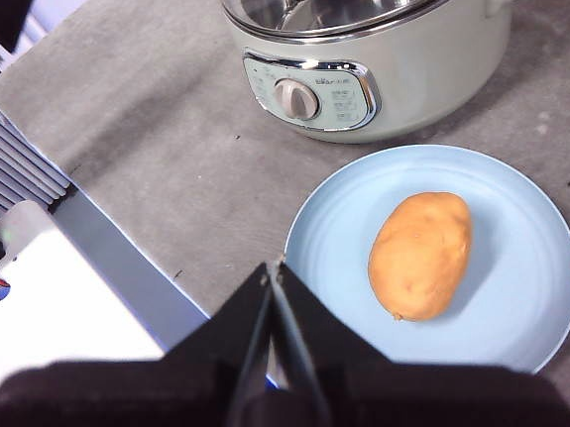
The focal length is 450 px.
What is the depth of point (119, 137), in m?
0.543
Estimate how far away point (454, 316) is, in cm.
31.4
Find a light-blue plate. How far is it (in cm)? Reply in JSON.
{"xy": [510, 315], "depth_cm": 30.3}
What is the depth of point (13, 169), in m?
1.439
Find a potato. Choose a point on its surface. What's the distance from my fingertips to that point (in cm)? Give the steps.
Where the fingertips would meet: pixel (272, 273), depth ≈ 13.4 cm
Potato: pixel (419, 254), depth ≈ 28.7 cm
Forward = object depth - fingertip depth = 28.7 - 13.4 = 15.3 cm
Right of the fingertips ≈ 9.4 cm
Down from the fingertips ≈ 1.7 cm
Total distance = sqrt(forward^2 + right^2 + down^2) = sqrt(15.3^2 + 9.4^2 + 1.7^2) = 18.0 cm
